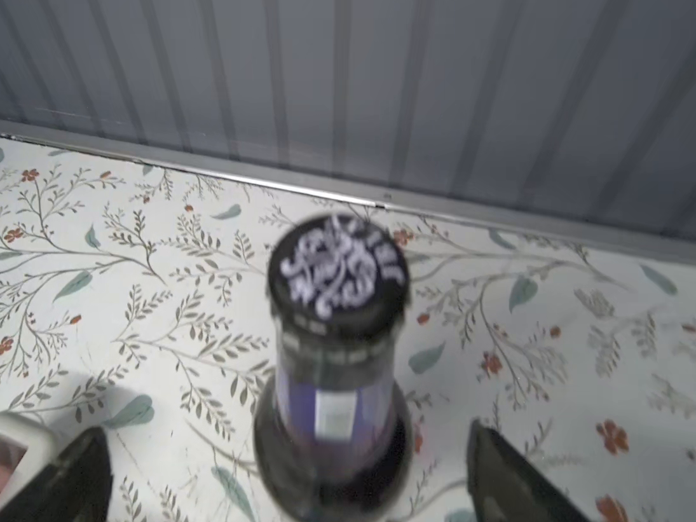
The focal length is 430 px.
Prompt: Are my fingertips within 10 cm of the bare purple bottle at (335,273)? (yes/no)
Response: Yes

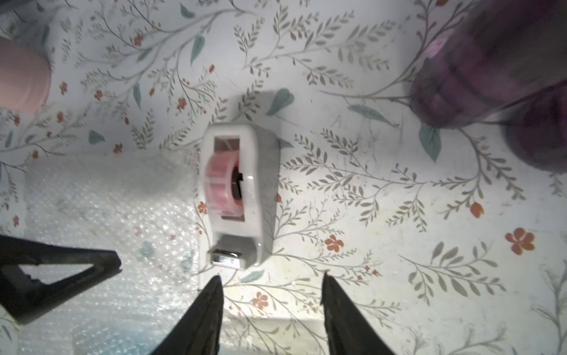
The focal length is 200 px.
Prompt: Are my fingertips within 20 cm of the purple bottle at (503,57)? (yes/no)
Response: Yes

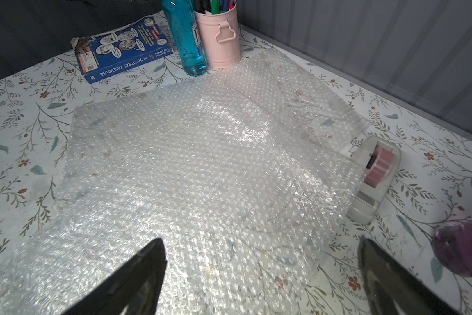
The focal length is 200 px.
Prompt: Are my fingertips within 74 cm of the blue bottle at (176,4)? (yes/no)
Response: Yes

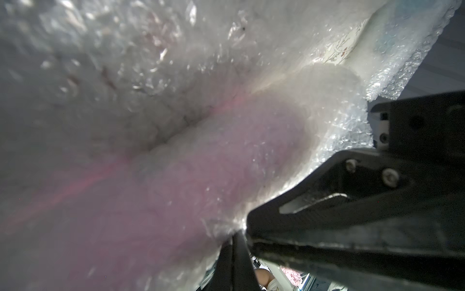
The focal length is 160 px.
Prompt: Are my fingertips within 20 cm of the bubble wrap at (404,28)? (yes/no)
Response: No

